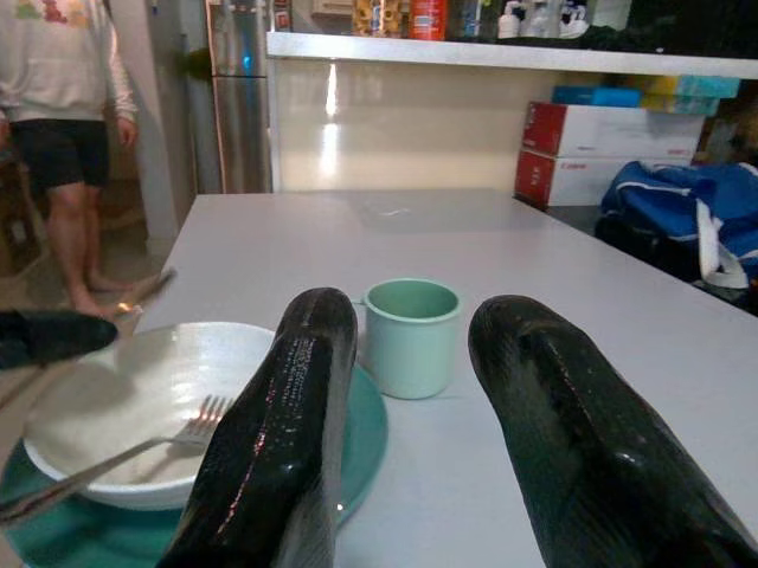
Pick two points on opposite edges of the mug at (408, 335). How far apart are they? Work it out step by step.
True size ≈ 10.3 cm
Edges: (405, 399), (412, 279)
Apparent size = √((412 - 405)² + (399 - 279)²) = 120 px
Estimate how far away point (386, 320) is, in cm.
35.4
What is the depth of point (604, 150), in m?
0.970
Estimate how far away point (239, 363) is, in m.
0.332
